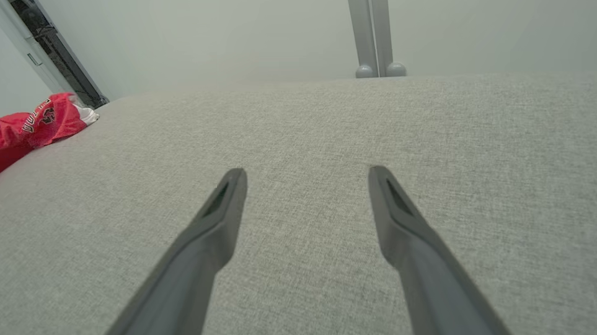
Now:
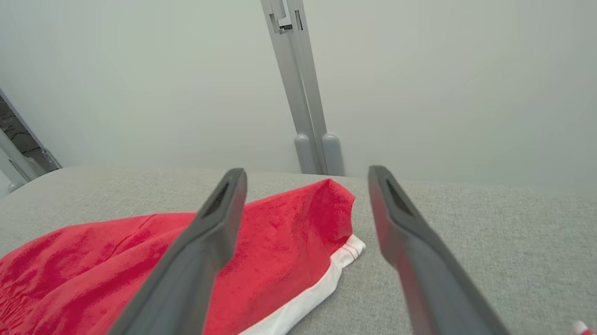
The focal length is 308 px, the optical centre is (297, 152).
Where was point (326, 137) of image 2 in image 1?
[392, 66]
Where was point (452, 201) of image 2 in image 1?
[580, 75]
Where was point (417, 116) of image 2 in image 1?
[500, 35]
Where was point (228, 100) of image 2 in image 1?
[287, 30]
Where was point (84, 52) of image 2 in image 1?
out of view
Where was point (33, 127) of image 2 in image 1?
[91, 74]
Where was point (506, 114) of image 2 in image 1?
out of view
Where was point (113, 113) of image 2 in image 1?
[168, 54]
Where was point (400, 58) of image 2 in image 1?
out of view
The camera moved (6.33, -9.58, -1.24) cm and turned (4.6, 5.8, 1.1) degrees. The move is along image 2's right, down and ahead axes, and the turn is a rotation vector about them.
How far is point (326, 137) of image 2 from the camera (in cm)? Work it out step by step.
Same point in image 1: (392, 66)
Lens distortion: small
Without the rotation = (392, 66) rotated by (-4.6, -5.8, -1.1) degrees = (356, 93)
Disparity in y = 93 − 137 = -44 px
Pixels from centre = 93 − 152 = -59 px
Depth = (focal length × move down − pixels from centre × move ahead) ÷ disparity = (308 × (-9.58) − (-59) × (-1.24)) ÷ (-44) = (-2950.64 − 73.16) ÷ (-44) = -3023.8 ÷ (-44) = 68.7 cm
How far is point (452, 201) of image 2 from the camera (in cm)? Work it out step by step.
Same point in image 1: (580, 75)
Lens distortion: too large to triangulate
Depth by eye ≈ 29.5 cm
